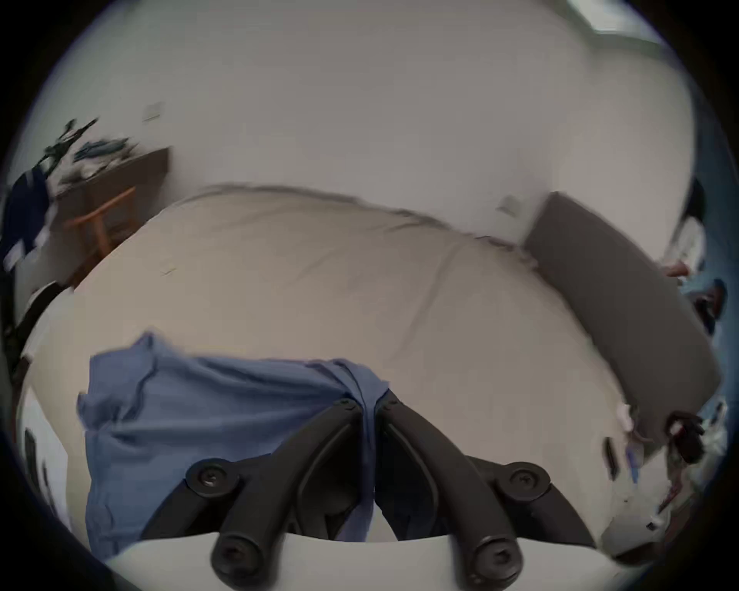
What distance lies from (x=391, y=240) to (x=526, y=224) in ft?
3.458

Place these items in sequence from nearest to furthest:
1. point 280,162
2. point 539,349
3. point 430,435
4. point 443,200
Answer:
1. point 430,435
2. point 539,349
3. point 280,162
4. point 443,200

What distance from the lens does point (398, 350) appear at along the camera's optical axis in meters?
0.408

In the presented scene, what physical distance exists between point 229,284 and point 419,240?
69.5cm

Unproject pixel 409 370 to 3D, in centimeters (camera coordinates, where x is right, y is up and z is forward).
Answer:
(7.1, -13.5, 37.8)

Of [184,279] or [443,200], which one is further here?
[443,200]

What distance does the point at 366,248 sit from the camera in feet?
2.249

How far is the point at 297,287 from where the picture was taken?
0.475 metres

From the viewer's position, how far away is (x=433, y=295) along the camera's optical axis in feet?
1.885

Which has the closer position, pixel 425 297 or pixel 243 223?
pixel 425 297

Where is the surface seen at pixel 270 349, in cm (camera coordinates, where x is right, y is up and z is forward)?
(-17.1, -9.1, 34.3)

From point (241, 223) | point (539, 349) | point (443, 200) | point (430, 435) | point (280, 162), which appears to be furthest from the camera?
point (443, 200)

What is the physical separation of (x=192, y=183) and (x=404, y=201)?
3.904 feet

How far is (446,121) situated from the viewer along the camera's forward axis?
2.561 ft

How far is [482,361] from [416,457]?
446 mm

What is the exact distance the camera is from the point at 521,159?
87.1 centimetres

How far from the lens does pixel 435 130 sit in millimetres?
815

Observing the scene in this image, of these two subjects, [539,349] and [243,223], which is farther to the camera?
[243,223]

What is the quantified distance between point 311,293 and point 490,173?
1130mm

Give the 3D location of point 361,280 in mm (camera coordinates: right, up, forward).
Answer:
(-22, 41, 550)

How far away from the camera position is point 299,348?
36.0cm

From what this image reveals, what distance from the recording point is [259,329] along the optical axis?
0.367m

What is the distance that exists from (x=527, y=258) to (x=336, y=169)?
1.203 m
